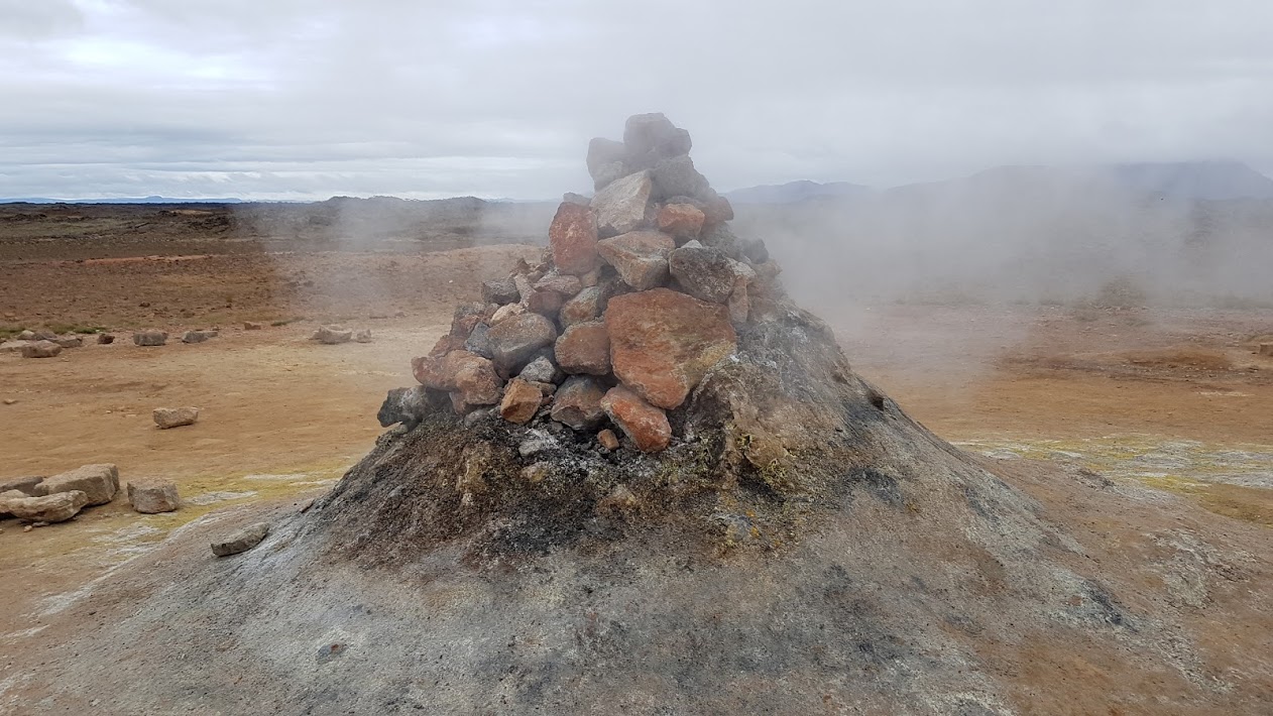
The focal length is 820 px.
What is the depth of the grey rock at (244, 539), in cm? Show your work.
Opposite edges: (213, 554), (270, 527)
Actual size ~ 36.4 cm
Size in pixels = sqrt((270 - 213)**2 + (554 - 527)**2) = 63 px
Depth = focal length * actual size / size in pixels = 820 * 36.4 / 63 = 473.8 cm
